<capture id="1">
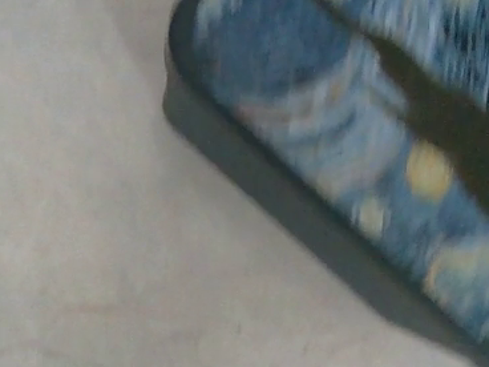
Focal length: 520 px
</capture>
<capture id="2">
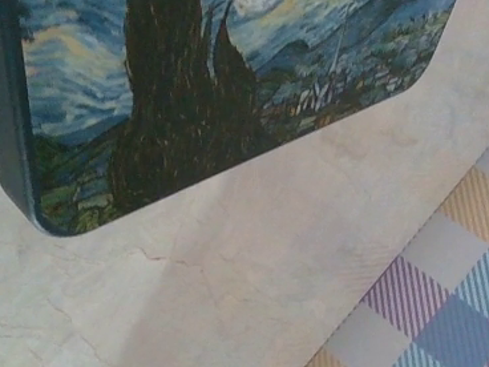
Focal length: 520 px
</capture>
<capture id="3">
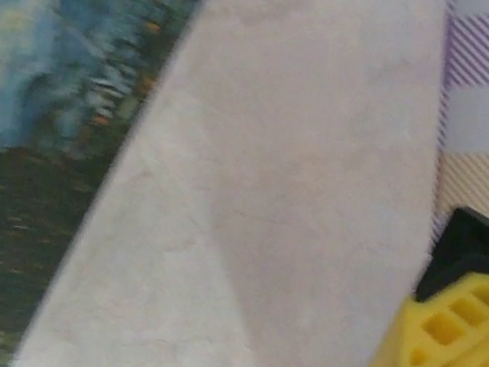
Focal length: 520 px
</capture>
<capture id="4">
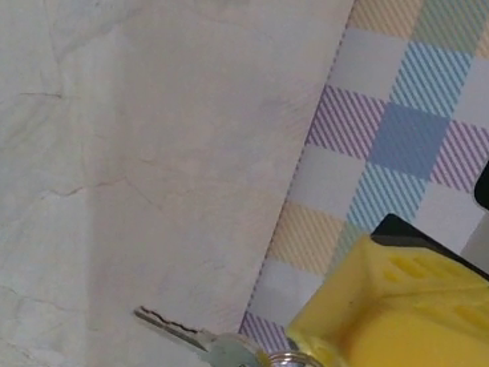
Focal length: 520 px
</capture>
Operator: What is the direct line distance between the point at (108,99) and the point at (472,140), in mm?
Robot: 565 mm
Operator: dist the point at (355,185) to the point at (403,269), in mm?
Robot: 624 mm
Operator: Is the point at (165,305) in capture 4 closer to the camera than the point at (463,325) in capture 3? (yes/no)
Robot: no
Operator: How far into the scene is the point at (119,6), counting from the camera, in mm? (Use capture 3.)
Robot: 155 mm
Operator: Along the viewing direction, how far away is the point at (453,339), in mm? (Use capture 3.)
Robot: 155 mm
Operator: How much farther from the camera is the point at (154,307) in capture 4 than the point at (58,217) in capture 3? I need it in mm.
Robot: 271 mm
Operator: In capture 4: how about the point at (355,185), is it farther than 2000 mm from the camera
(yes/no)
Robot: no
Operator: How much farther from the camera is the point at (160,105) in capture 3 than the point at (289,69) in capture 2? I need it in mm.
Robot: 125 mm
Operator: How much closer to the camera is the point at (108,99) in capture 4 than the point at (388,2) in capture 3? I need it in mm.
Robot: 225 mm
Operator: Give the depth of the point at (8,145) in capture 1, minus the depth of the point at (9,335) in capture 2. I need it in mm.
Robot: -73 mm
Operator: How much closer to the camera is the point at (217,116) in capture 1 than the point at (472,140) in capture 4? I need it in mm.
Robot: 592 mm
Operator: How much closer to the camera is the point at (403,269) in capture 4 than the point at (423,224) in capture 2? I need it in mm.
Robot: 579 mm
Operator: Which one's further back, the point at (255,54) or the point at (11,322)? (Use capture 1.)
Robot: the point at (11,322)
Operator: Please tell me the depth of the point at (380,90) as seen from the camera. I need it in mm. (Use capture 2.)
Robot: 199 mm
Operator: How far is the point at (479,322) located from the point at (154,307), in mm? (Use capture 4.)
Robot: 334 mm
